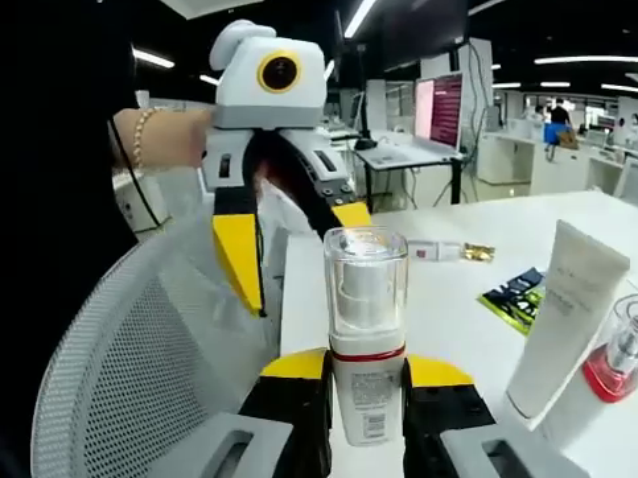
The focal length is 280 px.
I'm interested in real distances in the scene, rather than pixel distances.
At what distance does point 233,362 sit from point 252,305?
216mm

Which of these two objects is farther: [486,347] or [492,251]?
[492,251]

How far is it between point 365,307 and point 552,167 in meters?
3.131

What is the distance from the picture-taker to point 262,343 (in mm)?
341

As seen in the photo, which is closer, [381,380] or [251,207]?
[381,380]

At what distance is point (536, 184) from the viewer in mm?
2352

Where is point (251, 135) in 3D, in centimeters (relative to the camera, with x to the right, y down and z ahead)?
(-4.7, -6.8, 17.4)

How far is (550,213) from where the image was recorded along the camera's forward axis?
22.22 inches

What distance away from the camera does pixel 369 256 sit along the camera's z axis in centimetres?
8.3

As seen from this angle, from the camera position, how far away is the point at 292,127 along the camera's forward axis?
0.608ft

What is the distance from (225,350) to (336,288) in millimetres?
256

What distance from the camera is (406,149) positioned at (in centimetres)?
84.5

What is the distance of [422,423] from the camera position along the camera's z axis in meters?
0.061

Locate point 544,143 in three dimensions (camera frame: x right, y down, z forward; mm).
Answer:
(2376, -1034, 2130)

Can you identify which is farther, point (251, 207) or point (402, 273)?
point (251, 207)

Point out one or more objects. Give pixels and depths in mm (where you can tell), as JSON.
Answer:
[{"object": "lit monitor", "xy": [439, 112], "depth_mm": 747}, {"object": "white tube", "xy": [564, 320], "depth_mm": 115}, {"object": "white mesh chair", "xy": [131, 386]}]

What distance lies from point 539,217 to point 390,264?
2.362 feet

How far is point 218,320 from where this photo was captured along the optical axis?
305mm
